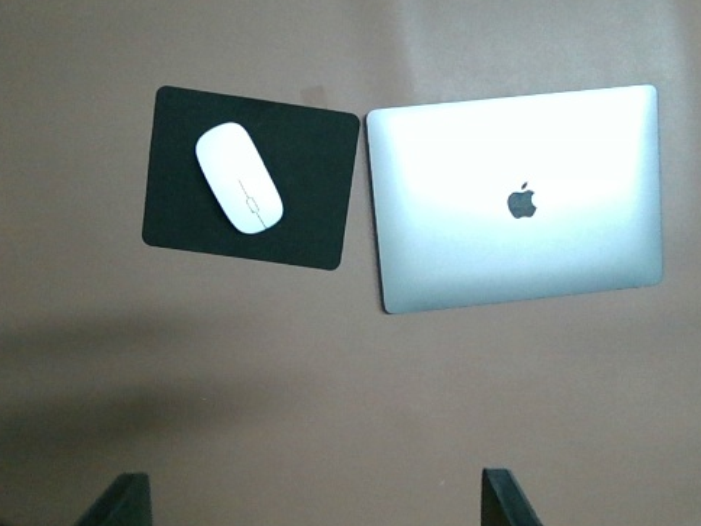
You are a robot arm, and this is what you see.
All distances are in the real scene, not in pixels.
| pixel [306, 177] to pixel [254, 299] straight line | 13.8 cm. |
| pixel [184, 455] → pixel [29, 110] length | 39.1 cm. |
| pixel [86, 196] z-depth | 57.3 cm. |
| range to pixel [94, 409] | 59.9 cm. |
